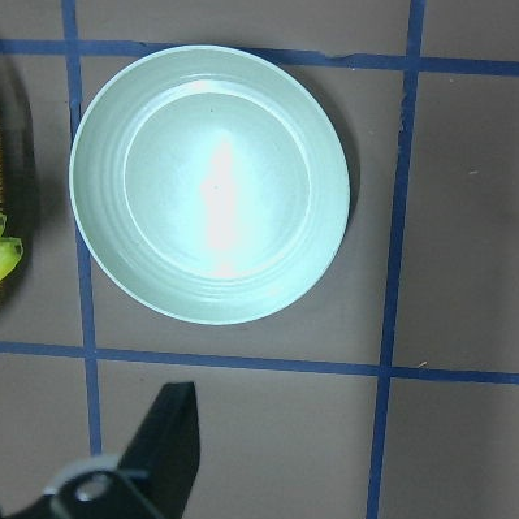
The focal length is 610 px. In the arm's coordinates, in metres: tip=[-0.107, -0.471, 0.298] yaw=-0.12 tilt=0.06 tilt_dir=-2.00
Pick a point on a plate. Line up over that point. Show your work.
Plate: at (208, 176)
Where the gripper would land: (367, 193)
Offset right in the image ≈ -0.116 m
Offset up in the image ≈ 0.014 m
Image right, in the arm's axes = (cos(yaw), sin(yaw)) = (cos(-0.12), sin(-0.12)) = (0.993, -0.120)
Image up, in the arm's axes = (-sin(yaw), cos(yaw)) = (0.120, 0.993)
Move = offset right × image right + offset up × image up = -0.116 × (0.993, -0.120) + 0.014 × (0.120, 0.993) = (-0.114, 0.028) m
Target = tip + move = (-0.107, -0.471) + (-0.114, 0.028) = (-0.221, -0.443) m
Length of the move = √((-0.114)² + 0.028²) = 0.117 m
Lined up before moving (within 0.02 m)? 0.117 ≥ 0.02, so no
